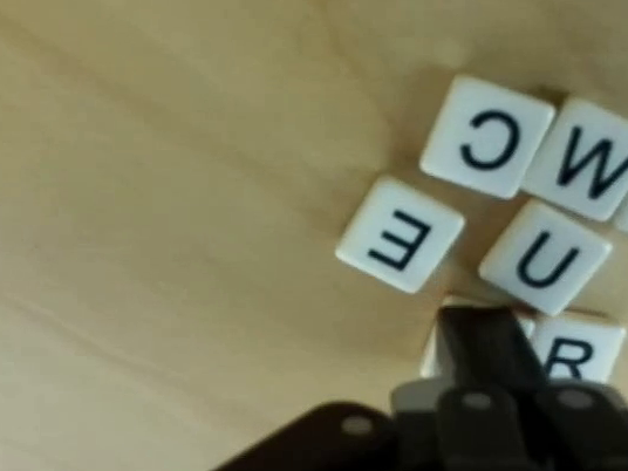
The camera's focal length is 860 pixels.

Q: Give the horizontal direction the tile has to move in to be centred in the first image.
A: left
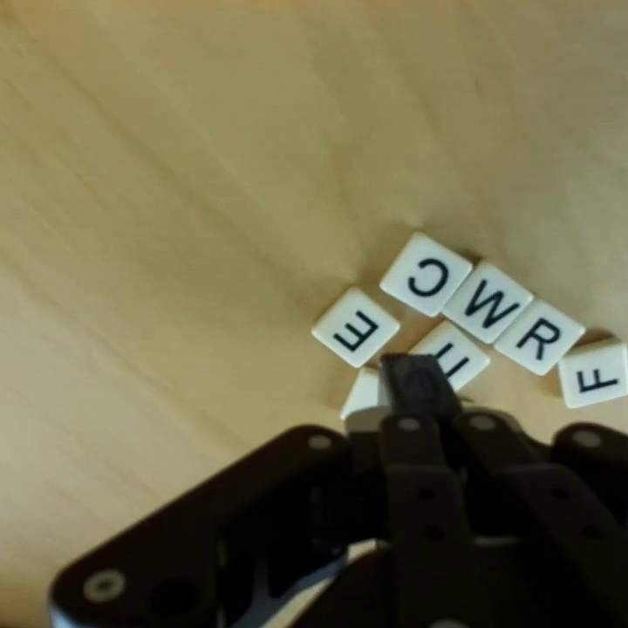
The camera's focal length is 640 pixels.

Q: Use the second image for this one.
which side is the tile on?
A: right
